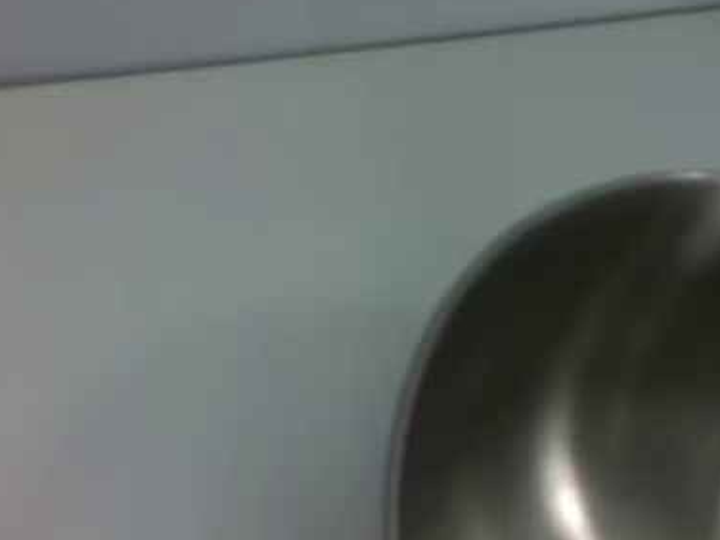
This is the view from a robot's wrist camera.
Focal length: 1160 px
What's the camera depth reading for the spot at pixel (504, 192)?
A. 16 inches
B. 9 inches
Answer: A. 16 inches
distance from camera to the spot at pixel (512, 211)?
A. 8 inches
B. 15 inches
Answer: B. 15 inches
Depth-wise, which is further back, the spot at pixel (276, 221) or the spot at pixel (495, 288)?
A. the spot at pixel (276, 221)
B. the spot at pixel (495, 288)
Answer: A. the spot at pixel (276, 221)
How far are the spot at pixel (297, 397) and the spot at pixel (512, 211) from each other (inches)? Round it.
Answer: 4 inches.
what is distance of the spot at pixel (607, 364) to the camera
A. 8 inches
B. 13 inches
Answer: B. 13 inches
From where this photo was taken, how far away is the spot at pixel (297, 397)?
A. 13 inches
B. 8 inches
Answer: A. 13 inches
